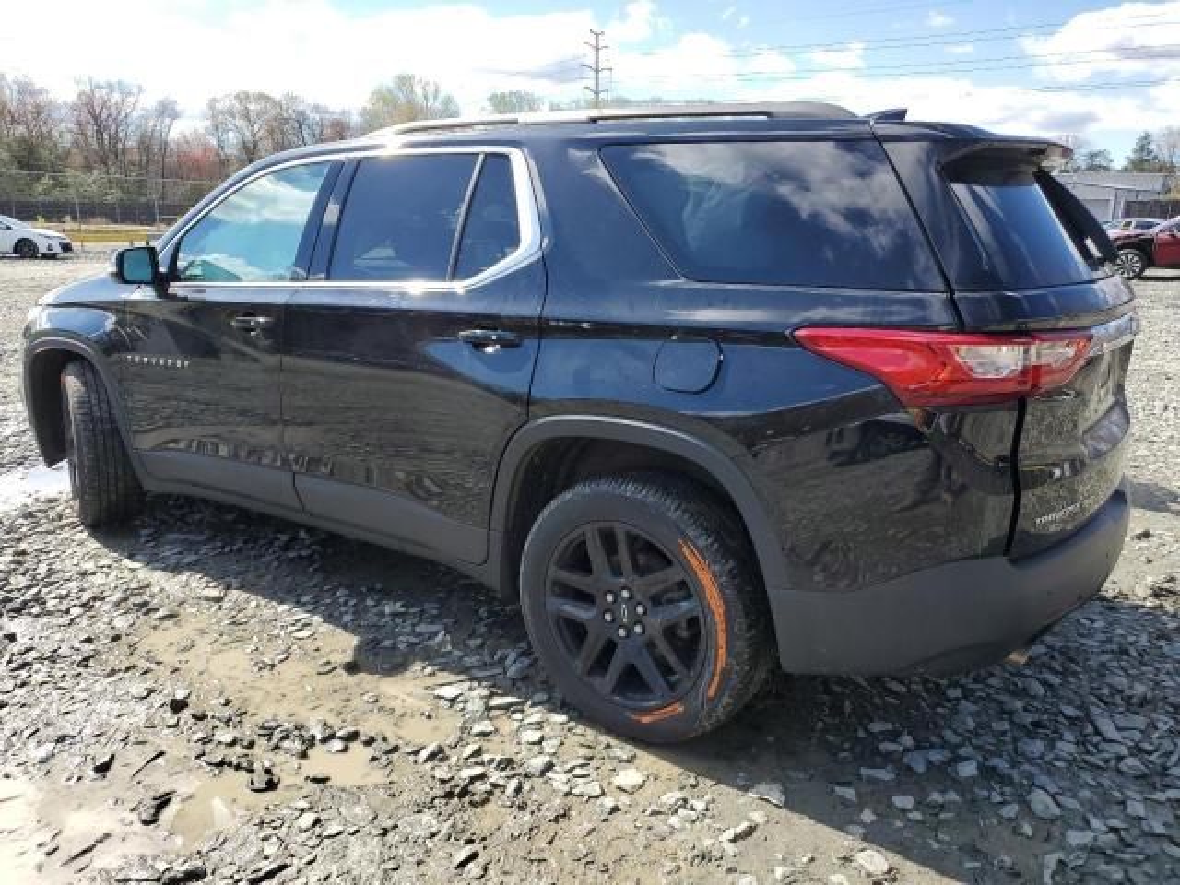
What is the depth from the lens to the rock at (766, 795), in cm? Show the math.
Opposite edges: (750, 789), (784, 804)
Real size across the line of sight ≈ 10.6 cm
Size in pixels = √((784 - 750)² + (804 - 789)²) = 37 px
Focal length ≈ 920 px
Distance = focal length × real size / size in pixels = 920 × 10.6 / 37 = 263.6 cm
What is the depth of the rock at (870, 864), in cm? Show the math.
Opposite edges: (859, 850), (887, 878)
Real size across the line of sight ≈ 10.0 cm
Size in pixels = √((887 - 859)² + (878 - 850)²) = 40 px
Distance = focal length × real size / size in pixels = 920 × 10.0 / 40 = 230.0 cm
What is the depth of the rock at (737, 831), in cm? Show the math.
Opposite edges: (722, 840), (758, 824)
Real size across the line of sight ≈ 10.3 cm
Size in pixels = √((758 - 722)² + (840 - 824)²) = 39 px
Distance = focal length × real size / size in pixels = 920 × 10.3 / 39 = 243.0 cm
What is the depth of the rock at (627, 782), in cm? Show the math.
Opposite edges: (616, 773), (643, 787)
Real size across the line of sight ≈ 8.7 cm
Size in pixels = √((643 - 616)² + (787 - 773)²) = 30 px
Distance = focal length × real size / size in pixels = 920 × 8.7 / 30 = 266.8 cm
